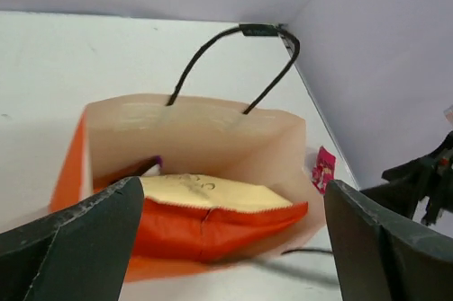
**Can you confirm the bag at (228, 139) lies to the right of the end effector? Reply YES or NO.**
NO.

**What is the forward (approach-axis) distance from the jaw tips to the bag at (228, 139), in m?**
Around 0.149 m.

